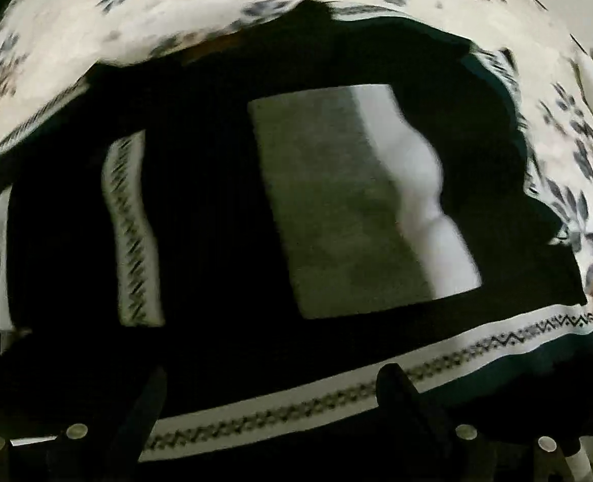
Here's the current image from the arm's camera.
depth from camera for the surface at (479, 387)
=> 0.124 metres.
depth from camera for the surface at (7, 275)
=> 0.143 metres.
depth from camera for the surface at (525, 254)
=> 0.150 metres.
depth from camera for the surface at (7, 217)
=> 0.157 metres.
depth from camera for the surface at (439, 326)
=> 0.138 metres.
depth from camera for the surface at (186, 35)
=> 0.248 metres.
